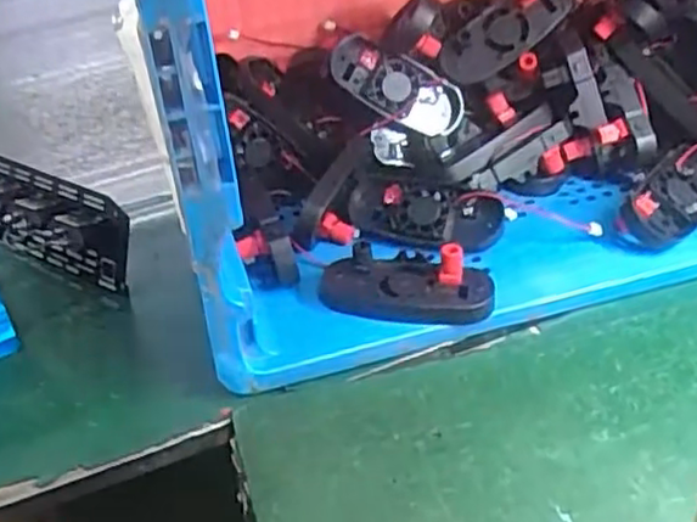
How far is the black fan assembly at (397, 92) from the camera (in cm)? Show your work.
Opposite edges: (329, 56), (462, 116)
True span ~ 12.3 cm
Span in the image = sqrt((462 - 329)**2 + (116 - 56)**2) = 146 px
Focal length ~ 820 px
Depth = focal length * true span / span in the image = 820 * 12.3 / 146 = 69.1 cm
